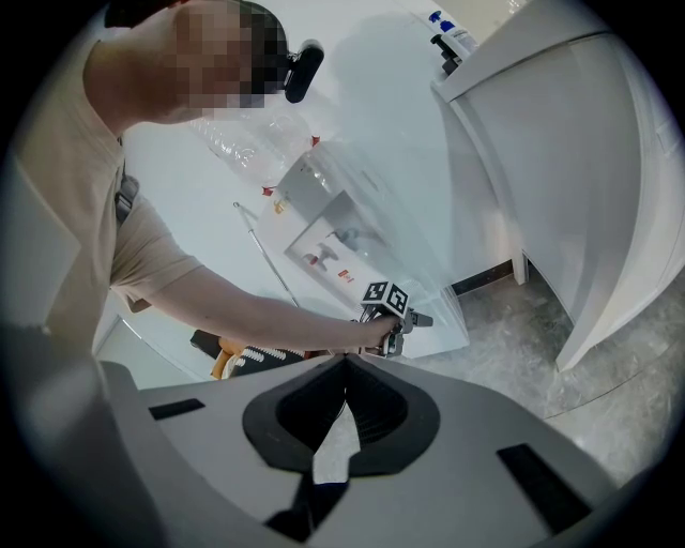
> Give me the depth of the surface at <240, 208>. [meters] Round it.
~0.69 meters
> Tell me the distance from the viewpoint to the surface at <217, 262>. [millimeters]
~1095 millimeters
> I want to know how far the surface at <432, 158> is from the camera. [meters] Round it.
~0.40 meters
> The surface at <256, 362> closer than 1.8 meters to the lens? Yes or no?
Yes
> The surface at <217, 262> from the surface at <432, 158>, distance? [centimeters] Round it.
~149 centimeters
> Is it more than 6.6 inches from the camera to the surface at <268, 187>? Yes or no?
Yes
